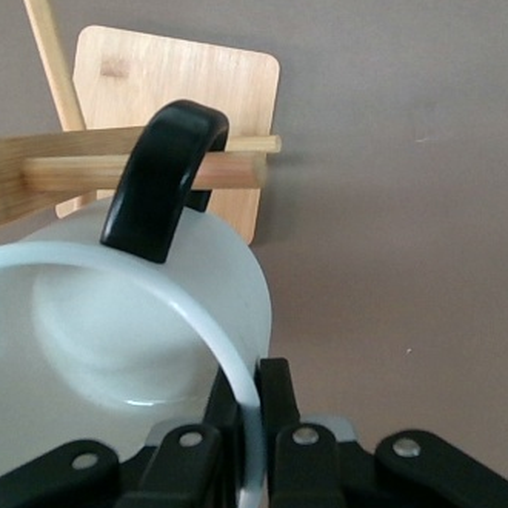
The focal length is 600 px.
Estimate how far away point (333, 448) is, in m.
0.115
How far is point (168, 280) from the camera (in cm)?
13.2
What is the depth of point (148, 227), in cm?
13.3
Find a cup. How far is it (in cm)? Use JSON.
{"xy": [91, 328], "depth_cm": 19.7}
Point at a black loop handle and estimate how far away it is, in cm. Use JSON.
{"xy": [153, 194], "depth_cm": 13.3}
